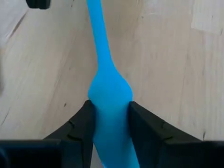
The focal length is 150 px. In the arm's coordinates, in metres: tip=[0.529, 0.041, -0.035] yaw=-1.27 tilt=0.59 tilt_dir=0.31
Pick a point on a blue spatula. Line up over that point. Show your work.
Blue spatula: pixel (108, 93)
Where the gripper would land: (112, 109)
Error right in the picture ≈ -0.004 m
Error up in the picture ≈ 0.010 m
Picture right, in the arm's axes = (cos(yaw), sin(yaw)) = (cos(-1.27), sin(-1.27)) = (0.296, -0.955)
Picture up, in the arm's axes = (-sin(yaw), cos(yaw)) = (0.955, 0.296)
Move = error right × picture right + error up × picture up = -0.004 × (0.296, -0.955) + 0.010 × (0.955, 0.296) = (0.008, 0.007) m
Target = tip + move = (0.529, 0.041) + (0.008, 0.007) = (0.537, 0.048) m
Length of the move = √(0.008² + 0.007²) = 0.011 m
Already lined up (within 0.02 m)? 0.011 < 0.02, so yes
